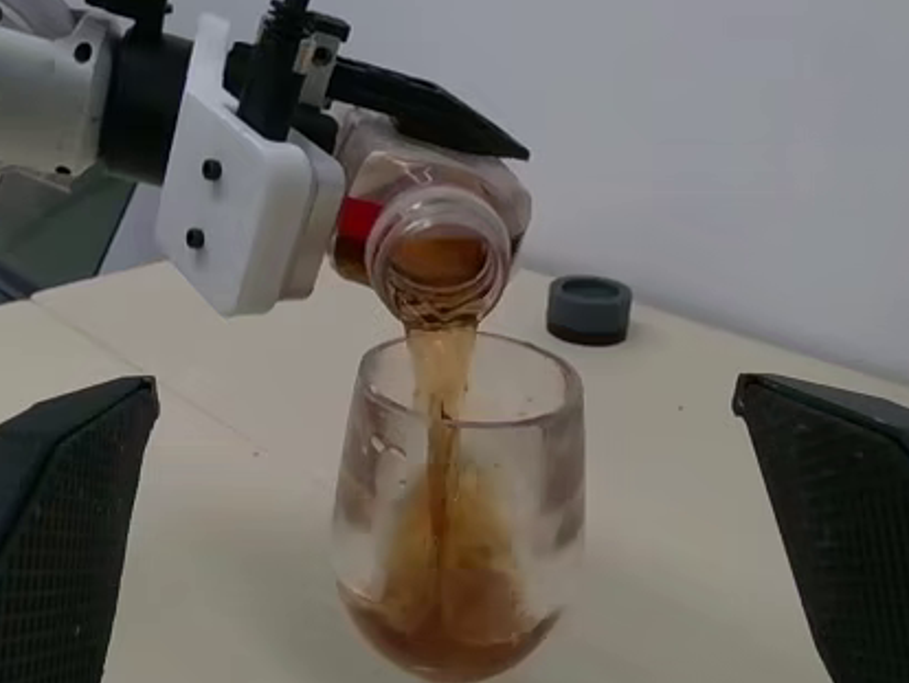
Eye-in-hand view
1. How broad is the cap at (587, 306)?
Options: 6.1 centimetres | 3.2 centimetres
6.1 centimetres
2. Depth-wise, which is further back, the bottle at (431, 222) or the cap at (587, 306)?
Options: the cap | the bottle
the cap
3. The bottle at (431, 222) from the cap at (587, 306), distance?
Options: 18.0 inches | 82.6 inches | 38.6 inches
18.0 inches
